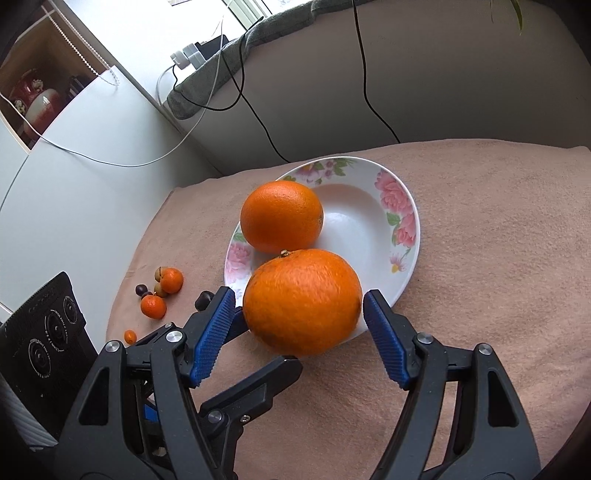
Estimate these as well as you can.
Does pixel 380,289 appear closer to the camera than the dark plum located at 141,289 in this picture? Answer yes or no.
yes
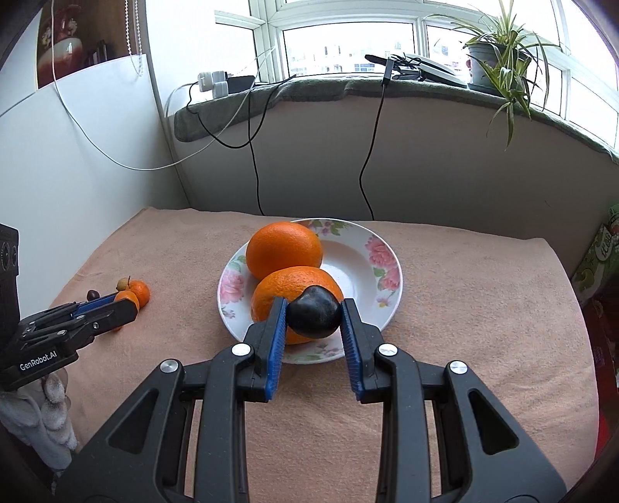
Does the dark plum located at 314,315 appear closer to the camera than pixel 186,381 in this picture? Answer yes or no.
no
